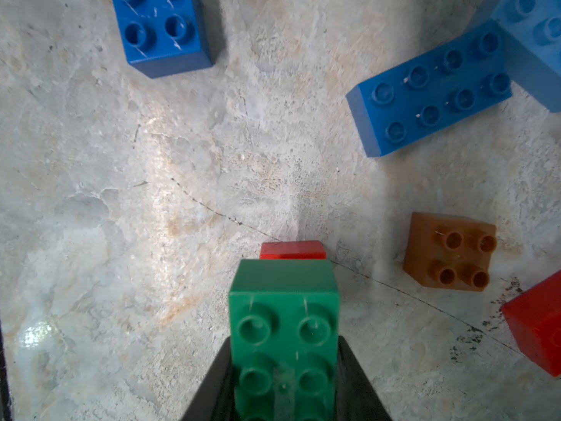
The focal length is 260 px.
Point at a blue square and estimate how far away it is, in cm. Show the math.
Location: (416, 99)
Edge pixels: (416, 58), (449, 125)
Size in the image = sqrt((449 - 416)^2 + (125 - 58)^2) = 75 px
True size: about 3.2 cm
Depth = focal length * true size / size in the image = 260 * 3.2 / 75 = 11.1 cm
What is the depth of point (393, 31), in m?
0.127
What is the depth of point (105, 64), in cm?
12.5
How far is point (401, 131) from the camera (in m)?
0.114
